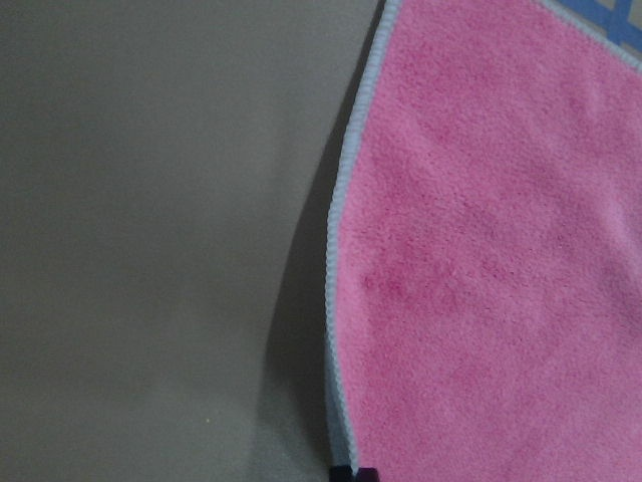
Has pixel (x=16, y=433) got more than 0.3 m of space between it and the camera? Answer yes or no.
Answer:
No
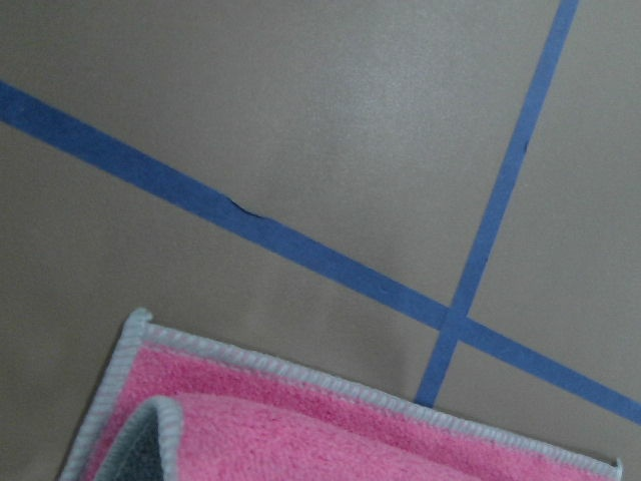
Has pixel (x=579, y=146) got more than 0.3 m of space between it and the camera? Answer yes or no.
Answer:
No
